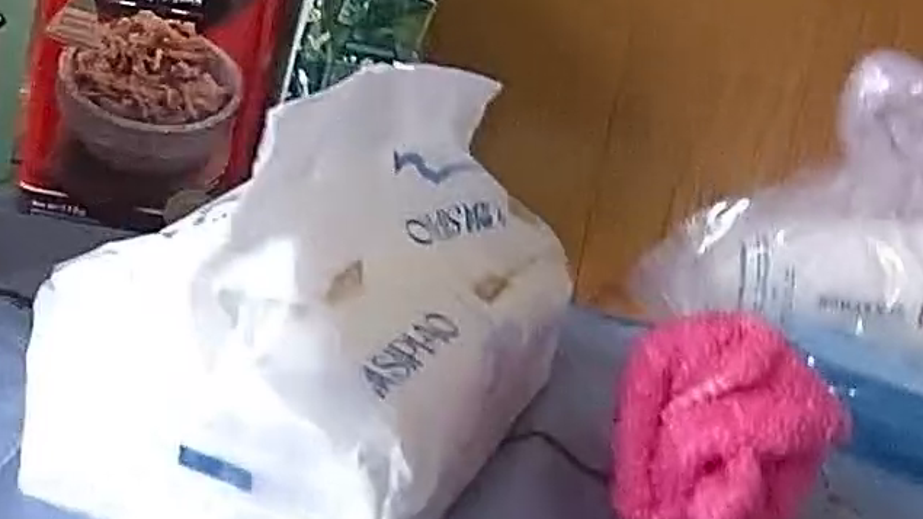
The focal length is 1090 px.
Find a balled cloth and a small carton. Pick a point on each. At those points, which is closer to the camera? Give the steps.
Balled cloth: at (721, 442), depth ≈ 24.0 cm
Small carton: at (365, 28), depth ≈ 36.8 cm
Compare the depths: 24.0 < 36.8
Closer: balled cloth
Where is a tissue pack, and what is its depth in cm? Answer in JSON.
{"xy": [300, 377], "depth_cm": 20.1}
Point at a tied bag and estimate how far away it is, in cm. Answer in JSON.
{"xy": [867, 260], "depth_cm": 38.5}
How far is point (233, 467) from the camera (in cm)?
20.6
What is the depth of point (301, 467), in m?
0.202
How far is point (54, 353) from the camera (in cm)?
21.8
